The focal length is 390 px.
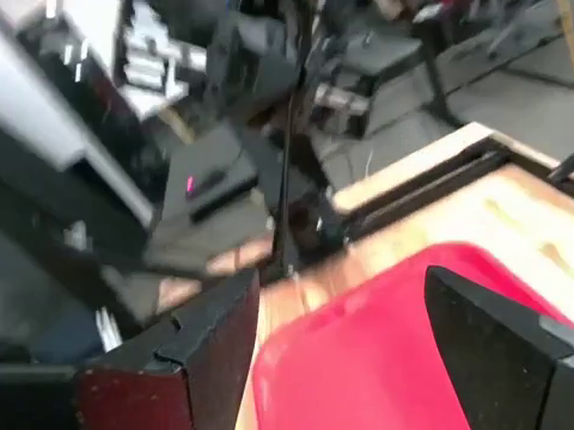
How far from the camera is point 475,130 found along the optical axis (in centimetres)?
77.6

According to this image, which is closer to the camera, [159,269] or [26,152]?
[159,269]

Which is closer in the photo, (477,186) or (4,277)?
(477,186)

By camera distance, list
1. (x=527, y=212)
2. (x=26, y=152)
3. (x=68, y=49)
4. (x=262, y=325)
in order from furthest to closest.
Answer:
(x=68, y=49)
(x=26, y=152)
(x=262, y=325)
(x=527, y=212)

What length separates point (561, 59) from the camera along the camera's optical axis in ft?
8.848

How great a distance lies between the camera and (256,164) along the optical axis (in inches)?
24.23

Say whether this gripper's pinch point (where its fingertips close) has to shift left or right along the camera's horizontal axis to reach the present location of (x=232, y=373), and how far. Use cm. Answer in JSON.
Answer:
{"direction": "left", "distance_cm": 2.8}

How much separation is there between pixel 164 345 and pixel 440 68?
399.0 centimetres

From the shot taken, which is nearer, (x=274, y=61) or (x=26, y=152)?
(x=274, y=61)

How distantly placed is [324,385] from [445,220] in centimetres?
32.3

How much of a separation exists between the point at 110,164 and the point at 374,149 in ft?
7.518

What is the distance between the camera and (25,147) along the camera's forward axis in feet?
9.467

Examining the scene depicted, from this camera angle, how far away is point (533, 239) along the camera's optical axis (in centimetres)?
50.1

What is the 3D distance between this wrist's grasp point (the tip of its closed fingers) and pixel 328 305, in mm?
470

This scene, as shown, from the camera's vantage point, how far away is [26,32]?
3.126 m

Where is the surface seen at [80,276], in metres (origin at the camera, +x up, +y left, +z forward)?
(-0.098, 0.328, 0.635)

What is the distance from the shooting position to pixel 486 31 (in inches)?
130.20

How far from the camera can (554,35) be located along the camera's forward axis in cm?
301.2

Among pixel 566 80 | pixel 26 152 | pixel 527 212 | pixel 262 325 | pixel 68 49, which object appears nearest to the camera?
pixel 527 212

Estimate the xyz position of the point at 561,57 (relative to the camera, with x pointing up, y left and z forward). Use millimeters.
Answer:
(1159, -2022, 2712)

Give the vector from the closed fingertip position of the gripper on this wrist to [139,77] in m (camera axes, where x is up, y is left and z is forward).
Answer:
(0.108, 0.112, 0.147)

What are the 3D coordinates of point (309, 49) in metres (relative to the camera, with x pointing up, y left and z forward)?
(0.118, -0.016, 0.275)

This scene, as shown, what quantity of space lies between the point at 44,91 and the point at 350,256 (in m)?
3.379

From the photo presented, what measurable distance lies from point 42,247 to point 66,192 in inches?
100.95

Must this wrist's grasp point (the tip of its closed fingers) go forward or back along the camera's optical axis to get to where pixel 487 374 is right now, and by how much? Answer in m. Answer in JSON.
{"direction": "back", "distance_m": 0.035}

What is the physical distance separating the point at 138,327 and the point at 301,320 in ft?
1.064

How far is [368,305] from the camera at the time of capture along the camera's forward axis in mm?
550
